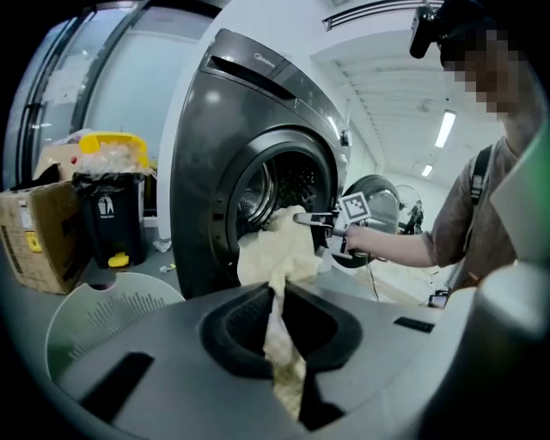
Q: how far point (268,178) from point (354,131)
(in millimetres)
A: ~2993 millimetres
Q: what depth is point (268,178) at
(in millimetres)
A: ~806 millimetres
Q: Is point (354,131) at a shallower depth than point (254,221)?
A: No
